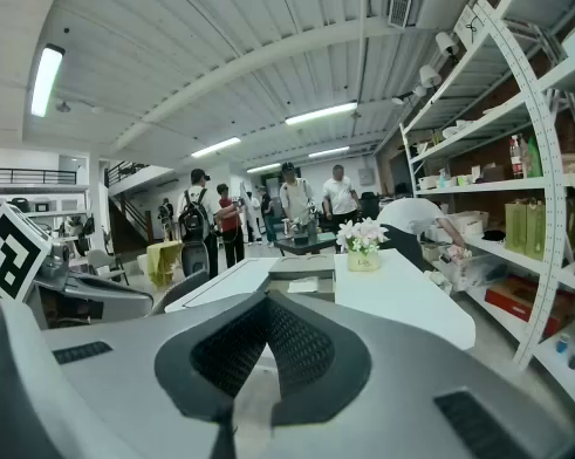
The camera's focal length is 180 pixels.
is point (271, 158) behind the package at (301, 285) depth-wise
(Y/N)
Y
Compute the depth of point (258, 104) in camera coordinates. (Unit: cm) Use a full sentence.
The range from the camera to point (258, 104) is 261.9 centimeters.
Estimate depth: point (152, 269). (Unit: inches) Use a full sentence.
In this image, the depth of point (152, 269) is roughly 91.8 inches.
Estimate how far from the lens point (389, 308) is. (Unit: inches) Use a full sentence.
The depth of point (389, 308) is 15.9 inches.
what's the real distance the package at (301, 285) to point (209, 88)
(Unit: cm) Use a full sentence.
The package at (301, 285) and point (209, 88) sit about 246.1 centimeters from each other.
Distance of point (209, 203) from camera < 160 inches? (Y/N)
Y
